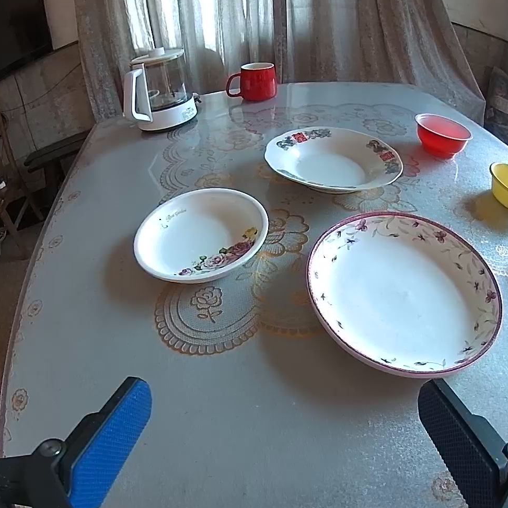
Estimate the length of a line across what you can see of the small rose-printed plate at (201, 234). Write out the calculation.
True span ≈ 15.3 cm
Opposite edges: (134, 253), (268, 218)
Span in the image = √((268 − 134)² + (253 − 218)²) = 138 px
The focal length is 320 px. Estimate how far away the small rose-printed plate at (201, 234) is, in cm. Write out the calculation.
Depth = focal length × true span / span in the image = 320 × 15.3 / 138 = 35.5 cm
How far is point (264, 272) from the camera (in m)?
0.339
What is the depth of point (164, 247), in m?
0.356
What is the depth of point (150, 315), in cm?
30.5
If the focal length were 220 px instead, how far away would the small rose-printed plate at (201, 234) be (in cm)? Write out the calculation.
Depth = focal length × true span / span in the image = 220 × 15.3 / 138 = 24.4 cm
